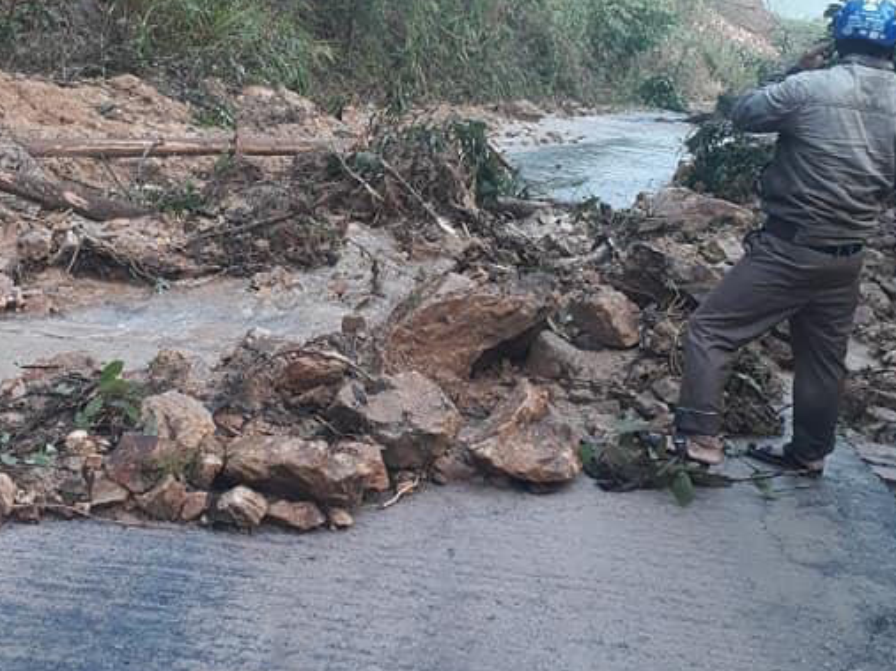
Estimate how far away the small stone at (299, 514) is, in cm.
312.1
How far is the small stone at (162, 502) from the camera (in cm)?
310.0
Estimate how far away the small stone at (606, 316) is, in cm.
471.9
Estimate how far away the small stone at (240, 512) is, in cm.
309.0
